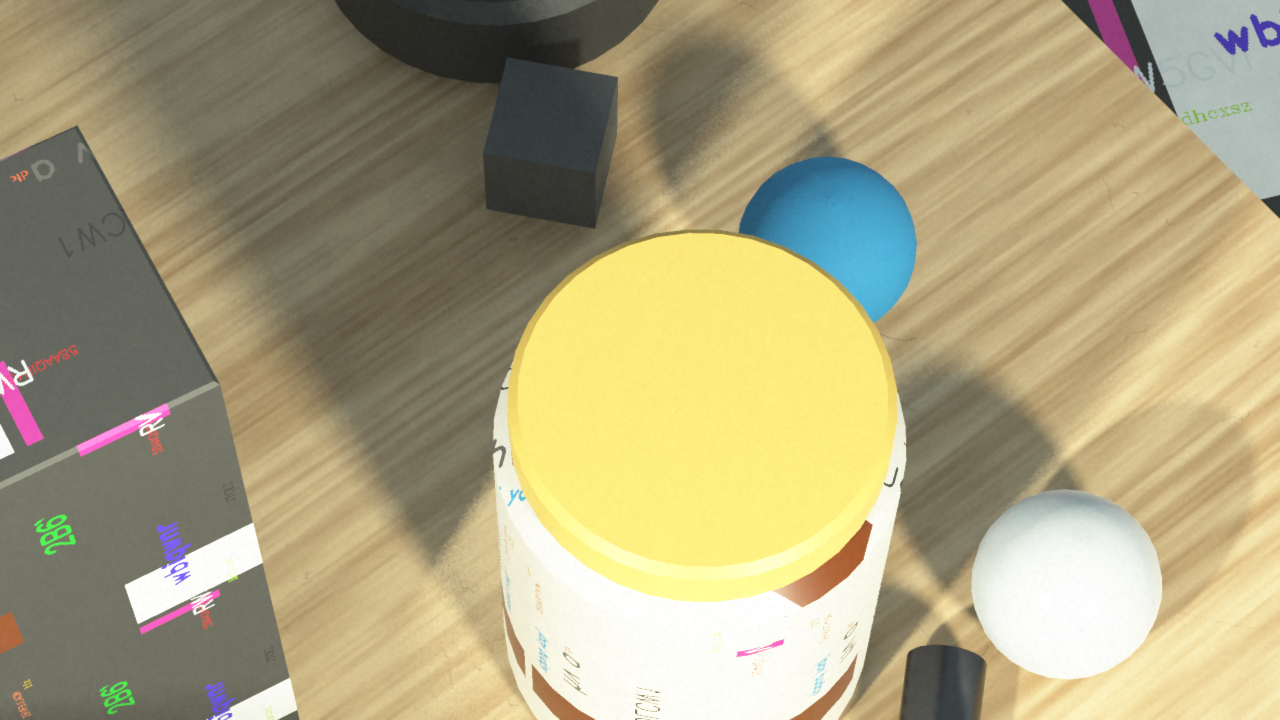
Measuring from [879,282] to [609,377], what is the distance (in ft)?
0.43

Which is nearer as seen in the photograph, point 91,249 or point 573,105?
point 91,249

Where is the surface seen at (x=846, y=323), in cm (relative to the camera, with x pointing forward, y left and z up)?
(63.0, -4.1, 0.7)

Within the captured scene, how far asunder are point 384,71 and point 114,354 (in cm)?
26.6

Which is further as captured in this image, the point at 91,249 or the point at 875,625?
the point at 875,625

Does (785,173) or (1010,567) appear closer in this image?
(1010,567)

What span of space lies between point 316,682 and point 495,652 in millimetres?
42

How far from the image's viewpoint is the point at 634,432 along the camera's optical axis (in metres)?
0.62

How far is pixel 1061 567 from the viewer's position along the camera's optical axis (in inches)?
27.40

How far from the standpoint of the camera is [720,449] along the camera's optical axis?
61.7 centimetres

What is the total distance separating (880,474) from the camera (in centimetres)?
61.7

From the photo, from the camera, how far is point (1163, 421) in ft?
2.49

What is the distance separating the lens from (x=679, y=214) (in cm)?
78.3

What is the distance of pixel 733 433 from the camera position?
24.37 inches

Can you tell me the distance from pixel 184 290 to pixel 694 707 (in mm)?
188

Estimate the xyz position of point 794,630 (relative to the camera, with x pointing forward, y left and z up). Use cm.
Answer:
(63.4, -3.1, -5.4)

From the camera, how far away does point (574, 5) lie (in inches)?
30.39
